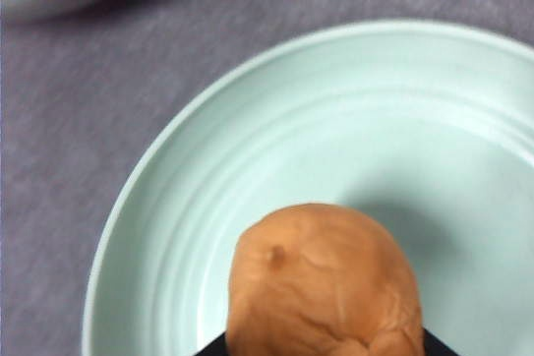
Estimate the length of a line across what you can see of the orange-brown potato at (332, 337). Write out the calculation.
Physical size ≈ 4.3 cm
Endpoints: (227, 337), (422, 337)
Size in pixels = 422 − 227 = 195 px
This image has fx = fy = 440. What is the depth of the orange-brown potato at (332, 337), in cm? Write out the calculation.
Depth = focal length × physical size ÷ size in pixels = 440 × 4.3 ÷ 195 = 9.7 cm
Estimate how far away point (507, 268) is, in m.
0.15
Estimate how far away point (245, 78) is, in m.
0.16
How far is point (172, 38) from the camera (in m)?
0.19
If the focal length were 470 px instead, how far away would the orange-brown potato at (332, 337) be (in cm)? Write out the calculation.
Depth = focal length × physical size ÷ size in pixels = 470 × 4.3 ÷ 195 = 10.4 cm
